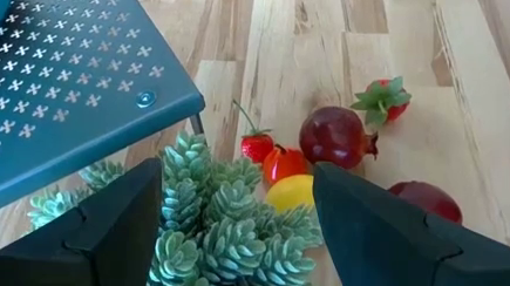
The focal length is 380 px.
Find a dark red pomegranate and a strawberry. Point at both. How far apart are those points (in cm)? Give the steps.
Dark red pomegranate: at (335, 142), depth ≈ 27.0 cm
Strawberry: at (385, 99), depth ≈ 30.0 cm
Difference across the image ≈ 5.9 cm
Depth difference = 30.0 - 27.0 = 3.0 cm
Total distance = √(difference across the image² + depth difference²) = √(5.9² + 3.0²) = 6.6 cm
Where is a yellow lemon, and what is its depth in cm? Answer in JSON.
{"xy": [291, 192], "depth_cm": 25.5}
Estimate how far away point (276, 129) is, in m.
0.330
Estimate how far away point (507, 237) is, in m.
0.258
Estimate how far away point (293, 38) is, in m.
0.395
